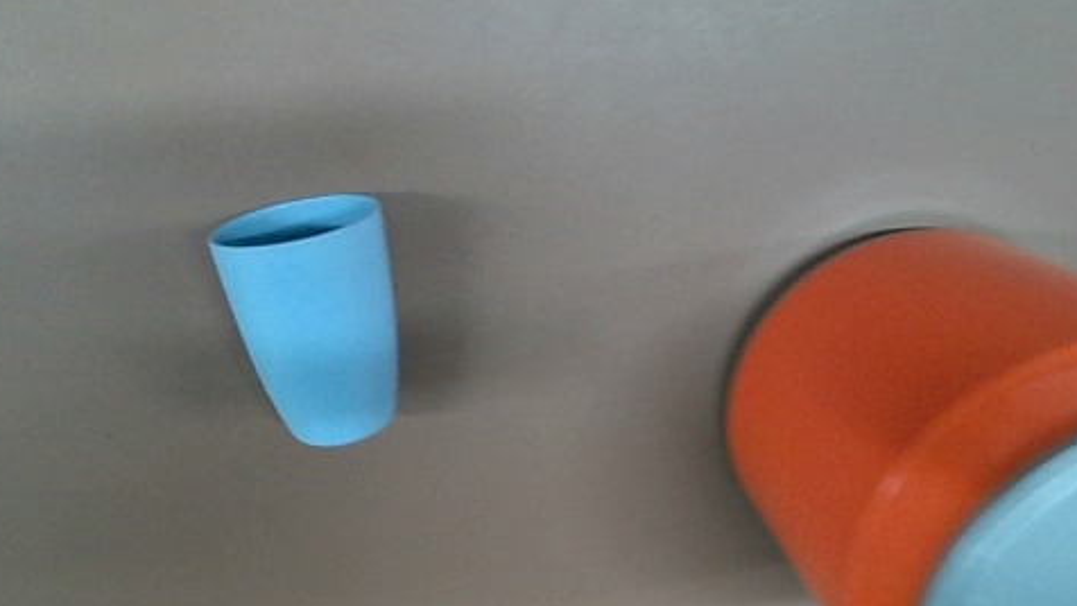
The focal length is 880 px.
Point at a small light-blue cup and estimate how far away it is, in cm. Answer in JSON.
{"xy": [304, 270], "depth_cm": 38.1}
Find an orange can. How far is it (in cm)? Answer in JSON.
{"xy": [962, 419], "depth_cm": 28.5}
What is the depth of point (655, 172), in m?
0.419
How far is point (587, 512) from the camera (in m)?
0.487
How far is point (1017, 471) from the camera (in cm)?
26.1
